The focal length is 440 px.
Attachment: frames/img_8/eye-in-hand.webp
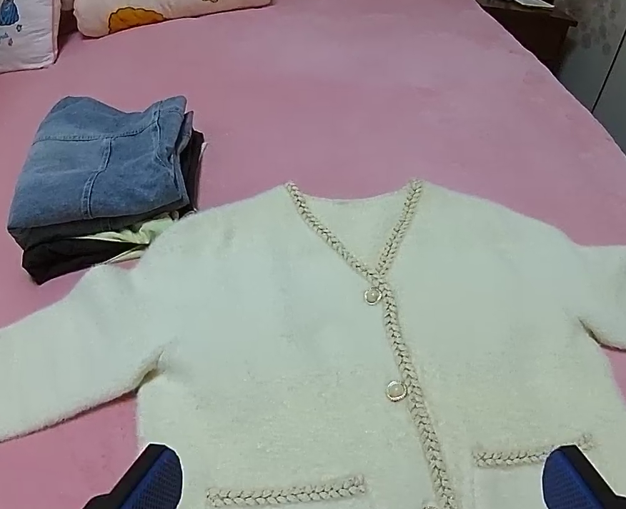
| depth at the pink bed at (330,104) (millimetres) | 822 |
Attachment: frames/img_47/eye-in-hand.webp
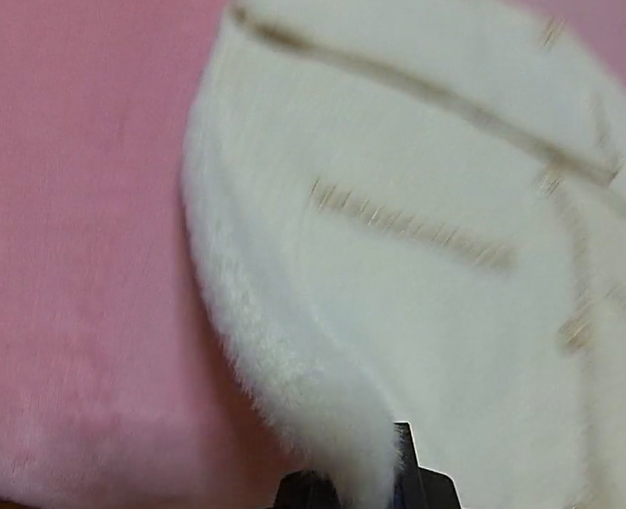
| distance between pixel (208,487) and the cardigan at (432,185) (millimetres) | 261 |
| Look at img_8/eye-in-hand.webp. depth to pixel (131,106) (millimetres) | 863 |
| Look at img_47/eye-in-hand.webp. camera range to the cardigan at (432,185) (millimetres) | 330 |
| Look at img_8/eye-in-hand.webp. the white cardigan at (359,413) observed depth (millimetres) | 428 |
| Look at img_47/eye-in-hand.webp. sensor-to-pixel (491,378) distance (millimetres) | 294 |
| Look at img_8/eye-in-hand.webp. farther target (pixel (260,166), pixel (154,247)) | pixel (260,166) |
